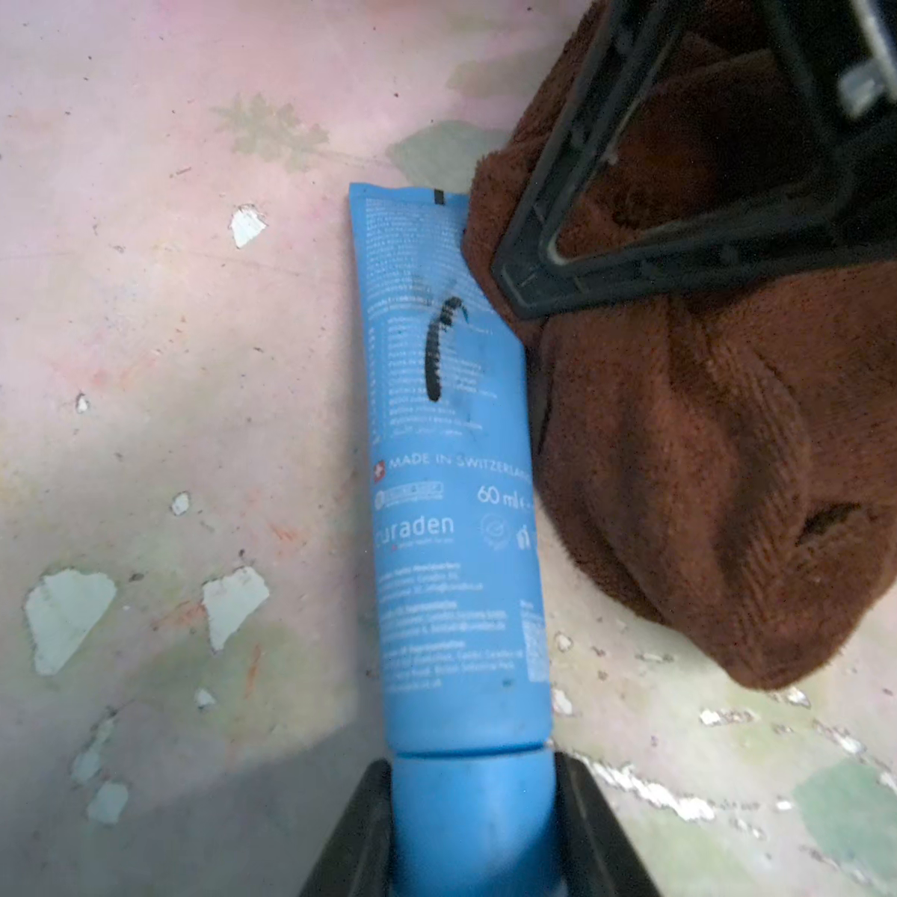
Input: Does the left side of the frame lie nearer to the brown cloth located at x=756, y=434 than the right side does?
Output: No.
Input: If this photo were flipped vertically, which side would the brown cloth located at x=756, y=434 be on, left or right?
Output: Right.
